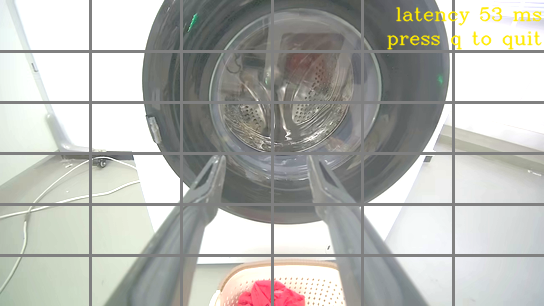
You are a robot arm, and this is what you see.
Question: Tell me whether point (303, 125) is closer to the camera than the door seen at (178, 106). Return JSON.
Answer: {"value": false}

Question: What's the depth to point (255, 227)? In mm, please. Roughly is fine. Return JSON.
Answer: {"value_mm": 514}

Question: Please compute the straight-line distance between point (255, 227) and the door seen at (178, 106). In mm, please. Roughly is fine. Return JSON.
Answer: {"value_mm": 336}

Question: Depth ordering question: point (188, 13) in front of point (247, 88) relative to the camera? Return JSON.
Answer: {"value": true}

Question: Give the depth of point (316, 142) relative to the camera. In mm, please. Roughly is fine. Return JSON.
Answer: {"value_mm": 470}

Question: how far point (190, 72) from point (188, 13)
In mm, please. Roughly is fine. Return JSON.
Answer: {"value_mm": 82}

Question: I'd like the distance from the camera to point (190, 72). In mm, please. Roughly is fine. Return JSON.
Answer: {"value_mm": 327}

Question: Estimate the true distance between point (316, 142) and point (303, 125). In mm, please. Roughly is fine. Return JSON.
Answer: {"value_mm": 51}

